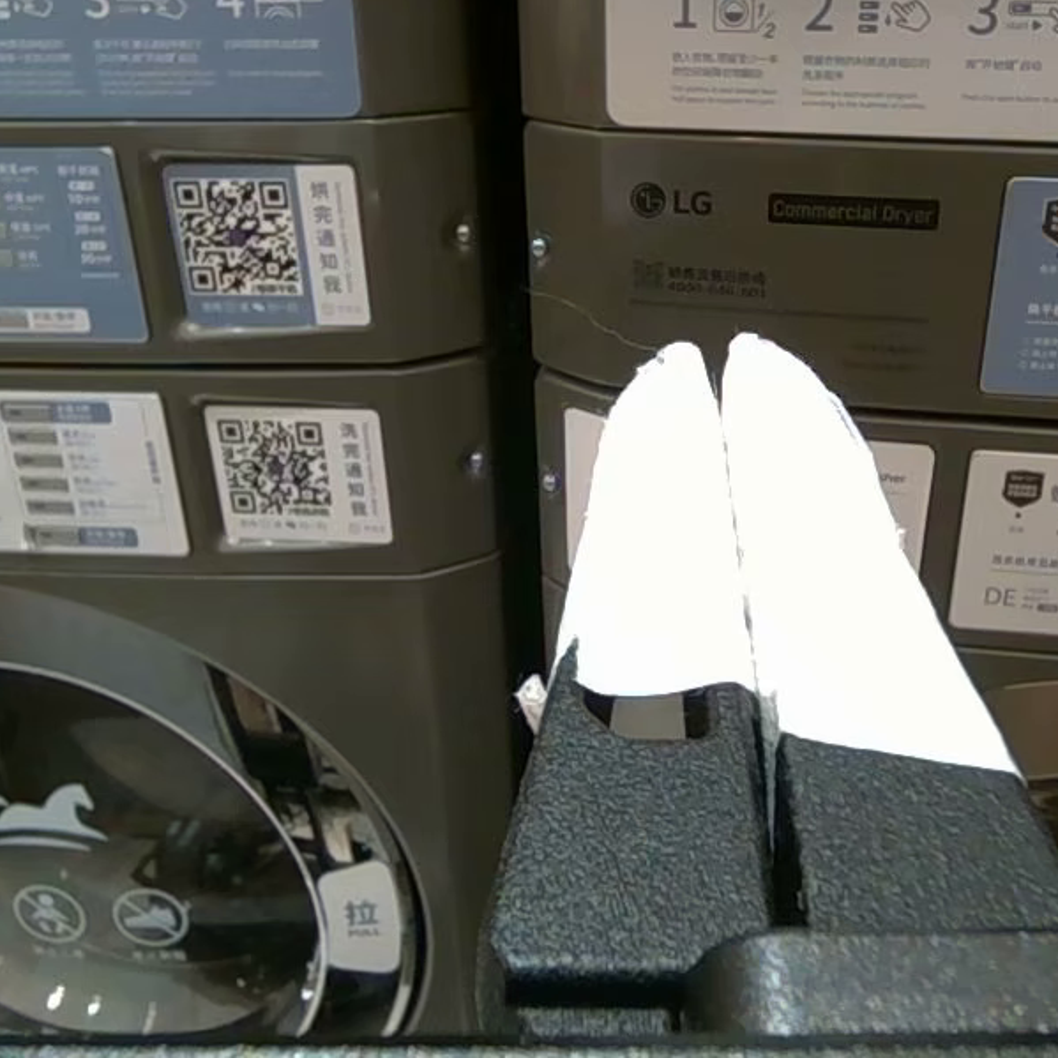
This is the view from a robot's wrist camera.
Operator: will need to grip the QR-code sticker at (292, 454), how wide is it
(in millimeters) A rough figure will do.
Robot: Maybe 96 mm.
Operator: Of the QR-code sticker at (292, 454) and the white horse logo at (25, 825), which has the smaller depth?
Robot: The QR-code sticker is the nearer one.
